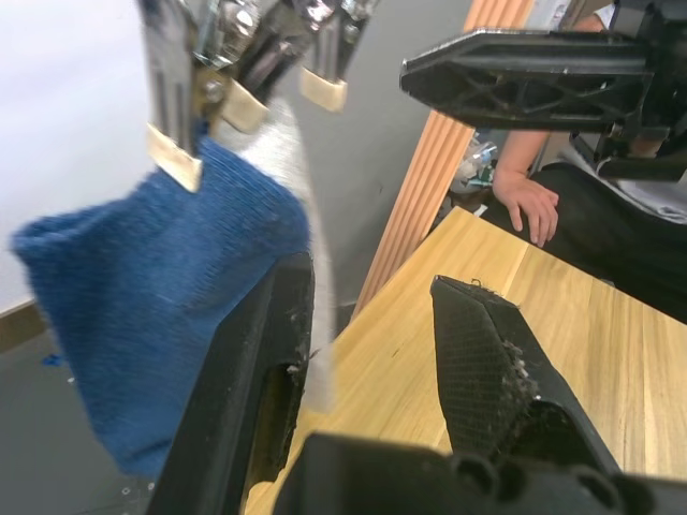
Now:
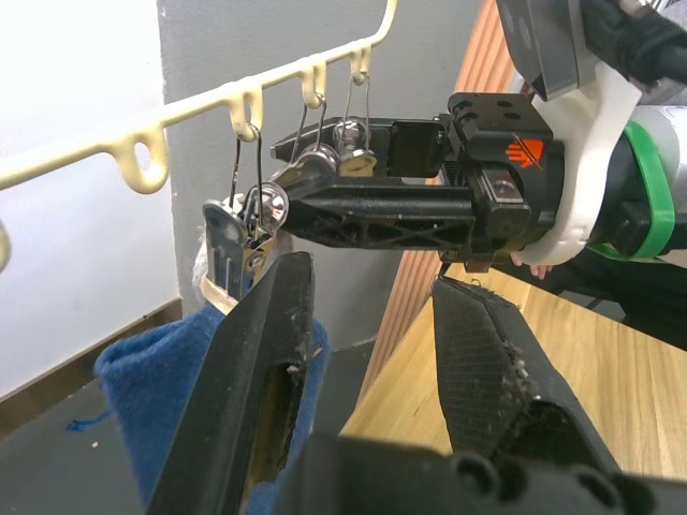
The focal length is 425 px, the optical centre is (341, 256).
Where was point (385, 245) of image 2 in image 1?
moved
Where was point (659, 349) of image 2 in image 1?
[654, 317]
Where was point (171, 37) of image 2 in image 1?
out of view
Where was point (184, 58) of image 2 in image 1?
out of view
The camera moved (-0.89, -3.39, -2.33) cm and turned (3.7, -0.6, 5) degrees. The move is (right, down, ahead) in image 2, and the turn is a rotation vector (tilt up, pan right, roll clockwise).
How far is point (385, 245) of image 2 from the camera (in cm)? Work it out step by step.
Same point in image 1: it moved, so can't triangulate
Depth ≈ 13.3 cm
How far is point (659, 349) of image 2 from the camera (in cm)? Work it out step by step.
Same point in image 1: (654, 317)
Lens distortion: too large to triangulate
Depth ≈ 38.8 cm
